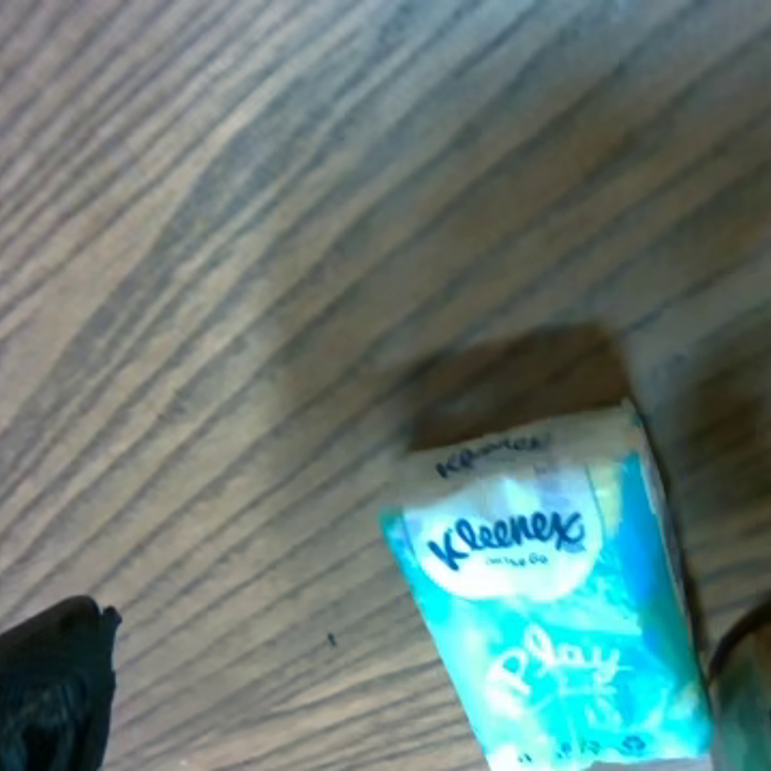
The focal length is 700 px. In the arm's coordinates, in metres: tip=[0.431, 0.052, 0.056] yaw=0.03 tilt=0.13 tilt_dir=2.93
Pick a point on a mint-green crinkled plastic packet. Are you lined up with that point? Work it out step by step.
Mint-green crinkled plastic packet: at (527, 525)
Where the gripper would land: (500, 498)
Error right in the image: about 0.005 m
Error up in the image: about -0.005 m
Image right, in the arm's axes = (cos(yaw), sin(yaw)) = (cos(0.03), sin(0.03)) = (1.000, 0.030)
Image up, in the arm's axes = (-sin(yaw), cos(yaw)) = (-0.030, 1.000)
Move = error right * image right + error up * image up = 0.005 * (1.000, 0.030) + (-0.005) * (-0.030, 1.000) = (0.005, -0.005) m
Target = tip + move = (0.431, 0.052) + (0.005, -0.005) = (0.436, 0.047) m
Length of the move = sqrt(0.005^2 + (-0.005)^2) = 0.007 m
Lined up (within 0.02 m)? 0.007 < 0.02, so yes
